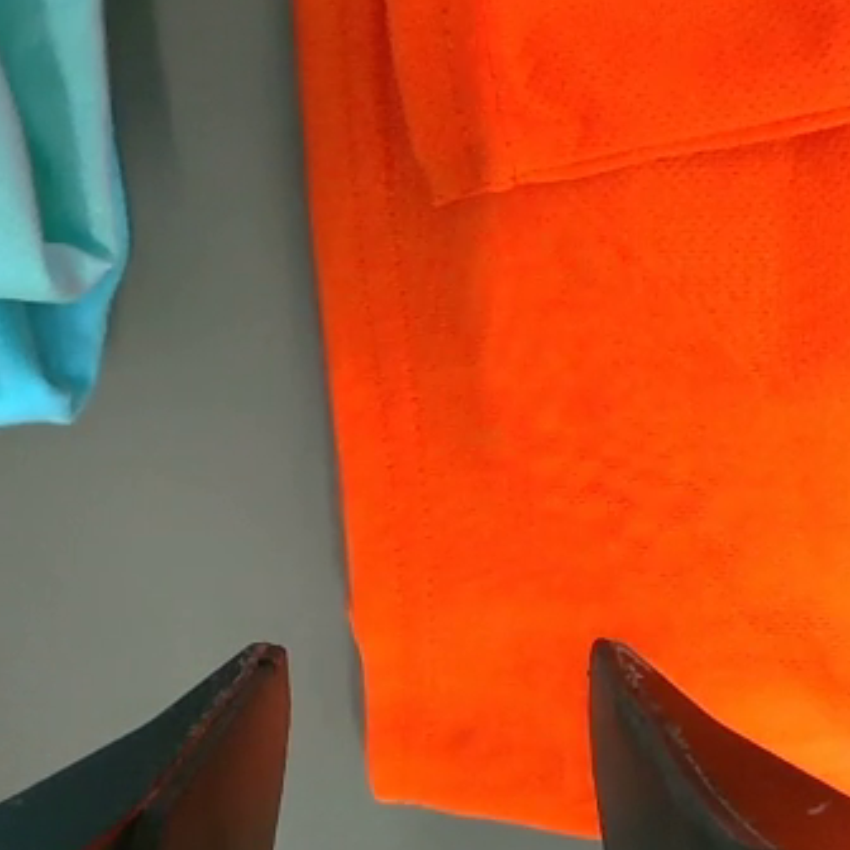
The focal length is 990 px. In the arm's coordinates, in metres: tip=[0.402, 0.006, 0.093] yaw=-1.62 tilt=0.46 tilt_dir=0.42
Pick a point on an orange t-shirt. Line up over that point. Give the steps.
Orange t-shirt: pixel (772, 269)
Where the gripper would land: (506, 490)
Error right in the picture: about 0.047 m
Error up in the picture: about 0.047 m
Picture right, in the arm's axes = (cos(yaw), sin(yaw)) = (cos(-1.62), sin(-1.62)) = (-0.049, -0.999)
Picture up, in the arm's axes = (-sin(yaw), cos(yaw)) = (0.999, -0.049)
Move = error right * picture right + error up * picture up = 0.047 * (-0.049, -0.999) + 0.047 * (0.999, -0.049) = (0.045, -0.049) m
Target = tip + move = (0.402, 0.006) + (0.045, -0.049) = (0.447, -0.043) m
Distance to move = sqrt(0.045^2 + (-0.049)^2) = 0.067 m
Lined up to begin with (within 0.02 m)? 0.067 >= 0.02, so no
